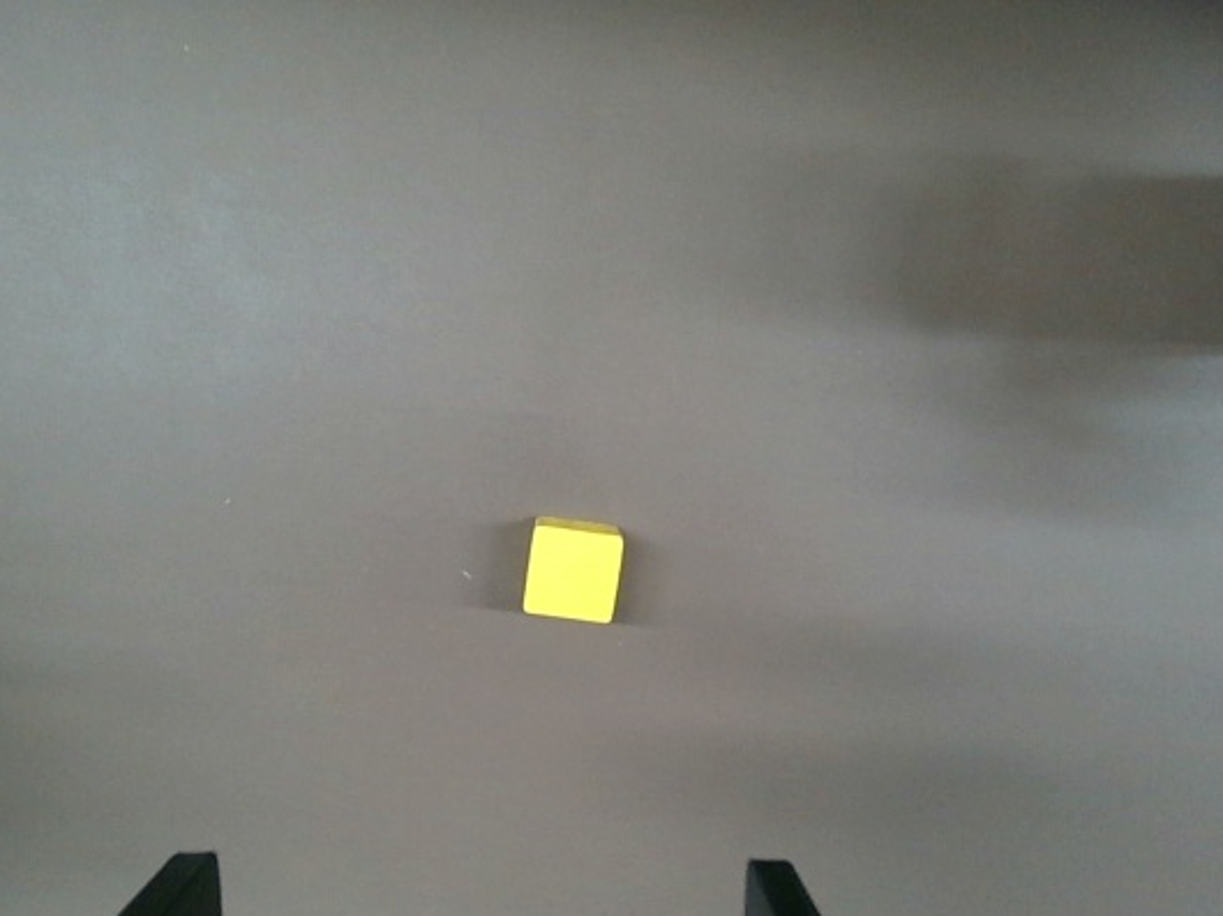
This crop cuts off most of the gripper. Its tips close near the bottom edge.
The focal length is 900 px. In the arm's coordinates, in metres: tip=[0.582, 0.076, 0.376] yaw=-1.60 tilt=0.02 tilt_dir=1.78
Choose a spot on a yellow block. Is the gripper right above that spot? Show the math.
Yellow block: at (573, 577)
Where the gripper would land: (539, 590)
Error right in the picture ~ 0.019 m
Error up in the picture ~ 0.007 m
Picture right, in the arm's axes = (cos(yaw), sin(yaw)) = (cos(-1.60), sin(-1.60)) = (-0.029, -1.000)
Picture up, in the arm's axes = (-sin(yaw), cos(yaw)) = (1.000, -0.029)
Move = error right * picture right + error up * picture up = 0.019 * (-0.029, -1.000) + 0.007 * (1.000, -0.029) = (0.006, -0.019) m
Target = tip + move = (0.582, 0.076) + (0.006, -0.019) = (0.588, 0.057) m
Length of the move = sqrt(0.006**2 + (-0.019)**2) = 0.01992 m
Lined up (within 0.02 m)? 0.01992 < 0.02, so yes
